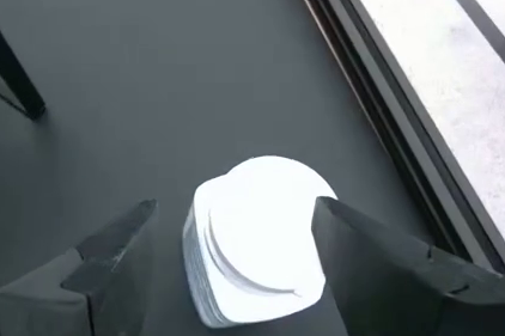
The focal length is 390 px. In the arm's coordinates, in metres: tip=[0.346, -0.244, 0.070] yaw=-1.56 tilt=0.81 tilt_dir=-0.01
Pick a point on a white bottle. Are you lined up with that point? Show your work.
White bottle: pixel (262, 243)
Spot straight below the gripper: (235, 211)
Error right in the image ≈ 0.007 m
Error up in the image ≈ -0.009 m
Image right, in the arm's axes = (cos(yaw), sin(yaw)) = (cos(-1.56), sin(-1.56)) = (0.011, -1.000)
Image up, in the arm's axes = (-sin(yaw), cos(yaw)) = (1.000, 0.011)
Move = error right * image right + error up * image up = 0.007 * (0.011, -1.000) + (-0.009) * (1.000, 0.011) = (-0.009, -0.007) m
Goal = tip + move = (0.346, -0.244) + (-0.009, -0.007) = (0.337, -0.251) m
Distance to move = sqrt((-0.009)^2 + (-0.007)^2) = 0.011 m
Lined up (within 0.02 m)? 0.011 < 0.02, so yes
